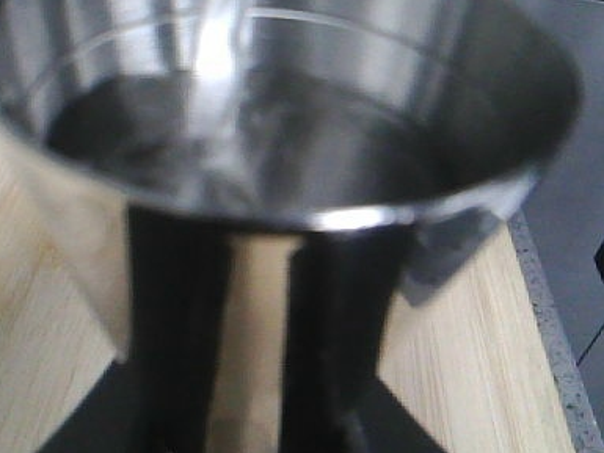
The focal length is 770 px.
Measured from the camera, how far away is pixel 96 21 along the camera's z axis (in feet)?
0.321

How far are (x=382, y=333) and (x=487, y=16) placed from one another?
4.7 centimetres

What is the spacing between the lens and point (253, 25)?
0.112 m

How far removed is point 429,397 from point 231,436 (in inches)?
6.47

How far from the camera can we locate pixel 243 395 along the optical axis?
0.237ft

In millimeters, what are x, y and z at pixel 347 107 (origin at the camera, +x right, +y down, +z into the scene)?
(7, -18, 114)

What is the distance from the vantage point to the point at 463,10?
0.100 meters

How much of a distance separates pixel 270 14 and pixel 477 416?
159 millimetres

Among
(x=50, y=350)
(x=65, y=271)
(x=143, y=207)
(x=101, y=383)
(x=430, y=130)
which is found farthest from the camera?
(x=65, y=271)

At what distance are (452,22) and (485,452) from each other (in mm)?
155

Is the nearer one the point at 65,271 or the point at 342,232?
the point at 342,232

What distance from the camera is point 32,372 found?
20.6 cm

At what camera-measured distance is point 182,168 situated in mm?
115

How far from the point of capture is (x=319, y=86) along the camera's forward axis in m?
0.115

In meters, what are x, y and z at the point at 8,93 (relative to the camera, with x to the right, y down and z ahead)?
(-0.032, -0.015, 0.082)

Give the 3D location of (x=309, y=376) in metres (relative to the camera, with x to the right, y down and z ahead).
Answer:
(0.001, 0.013, 0.071)

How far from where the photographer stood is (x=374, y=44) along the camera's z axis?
10.9 centimetres

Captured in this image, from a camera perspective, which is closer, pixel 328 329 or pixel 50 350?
pixel 328 329

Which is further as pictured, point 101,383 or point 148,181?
point 148,181

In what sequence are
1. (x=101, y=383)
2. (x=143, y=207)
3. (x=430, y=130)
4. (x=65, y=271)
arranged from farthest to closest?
1. (x=65, y=271)
2. (x=430, y=130)
3. (x=101, y=383)
4. (x=143, y=207)

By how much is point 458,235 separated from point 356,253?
1.1 cm

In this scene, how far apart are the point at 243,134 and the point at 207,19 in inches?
0.73

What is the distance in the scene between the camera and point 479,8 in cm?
9.8
